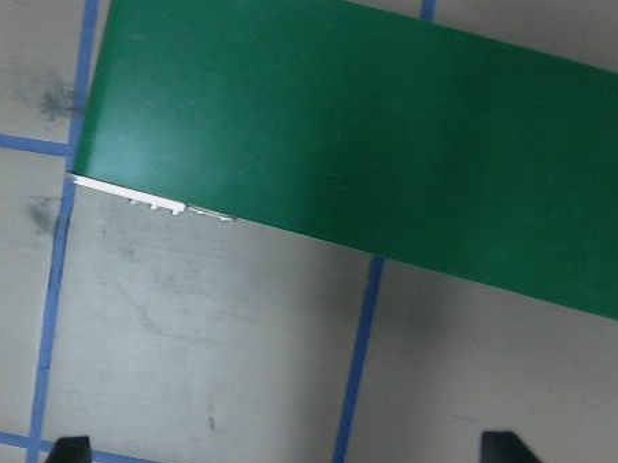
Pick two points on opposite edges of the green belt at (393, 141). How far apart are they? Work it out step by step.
True span ≈ 14.6 cm
Edges: (365, 249), (425, 23)
Span in the image = √((425 − 365)² + (249 − 23)²) = 234 px
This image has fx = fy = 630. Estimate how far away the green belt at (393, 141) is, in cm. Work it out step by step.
Distance = focal length × true span / span in the image = 630 × 14.6 / 234 = 39.3 cm
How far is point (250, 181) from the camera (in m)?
0.407
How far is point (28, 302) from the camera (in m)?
0.498
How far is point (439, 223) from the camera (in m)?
0.405
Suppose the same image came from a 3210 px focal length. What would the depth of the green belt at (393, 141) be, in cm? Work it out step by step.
Distance = focal length × true span / span in the image = 3210 × 14.6 / 234 = 200.3 cm
